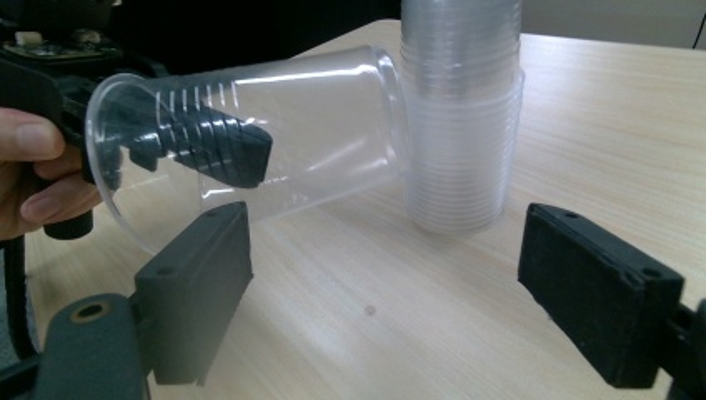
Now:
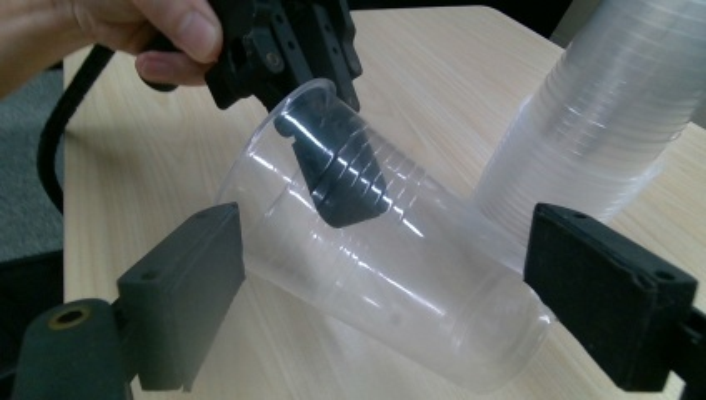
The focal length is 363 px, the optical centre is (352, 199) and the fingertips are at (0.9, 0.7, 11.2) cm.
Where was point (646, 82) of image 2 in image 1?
[468, 15]
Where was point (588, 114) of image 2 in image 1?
[442, 61]
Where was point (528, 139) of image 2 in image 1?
[413, 105]
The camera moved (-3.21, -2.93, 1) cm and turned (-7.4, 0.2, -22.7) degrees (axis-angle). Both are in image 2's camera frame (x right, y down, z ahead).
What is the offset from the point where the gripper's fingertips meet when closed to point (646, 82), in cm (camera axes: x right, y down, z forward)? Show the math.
In image 1: (468, 15)
Lens distortion: small
Corrected for the turn = (468, 15) rotated by (7.4, -0.2, 22.7) degrees = (550, 18)
Disparity in x = 550 − 646 = -96 px
Pixels from centre = 550 − 352 = 198 px
Depth = (focal length × move right − pixels from centre × move ahead) ÷ disparity = (363 × (-3.21) − 198 × 1) ÷ (-96) = (-1165.23 − 198) ÷ (-96) = -1363.23 ÷ (-96) = 14.2 cm
Right of the camera = (x − centre x) × depth ÷ focal length = (646 − 352) × 14.2 ÷ 363 = 11.5 cm
Down from the camera = (y − centre y) × depth ÷ focal length = (82 − 199) × 14.2 ÷ 363 = -4.6 cm
Offset = (right, down, depth) − fingertips = (11.5, -4.6, 14.2) − (0.9, 0.7, 11.2) = (10.6, -5.3, 3.0) cm
Is that point where the fingertips would close? no
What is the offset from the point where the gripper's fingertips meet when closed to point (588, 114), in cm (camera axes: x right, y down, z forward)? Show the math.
In image 1: (442, 61)
Lens distortion: small
Corrected for the turn = (442, 61) rotated by (7.4, -0.2, 22.7) degrees = (503, 55)
Disparity in x = 503 − 588 = -85 px
Pixels from centre = 503 − 352 = 151 px
Depth = (focal length × move right − pixels from centre × move ahead) ÷ disparity = (363 × (-3.21) − 151 × 1) ÷ (-85) = (-1165.23 − 151) ÷ (-85) = -1316.23 ÷ (-85) = 15.5 cm
Right of the camera = (x − centre x) × depth ÷ focal length = (588 − 352) × 15.5 ÷ 363 = 10.1 cm
Down from the camera = (y − centre y) × depth ÷ focal length = (114 − 199) × 15.5 ÷ 363 = -3.6 cm
Offset = (right, down, depth) − fingertips = (10.1, -3.6, 15.5) − (0.9, 0.7, 11.2) = (9.2, -4.3, 4.3) cm
Is that point where the fingertips would close? no
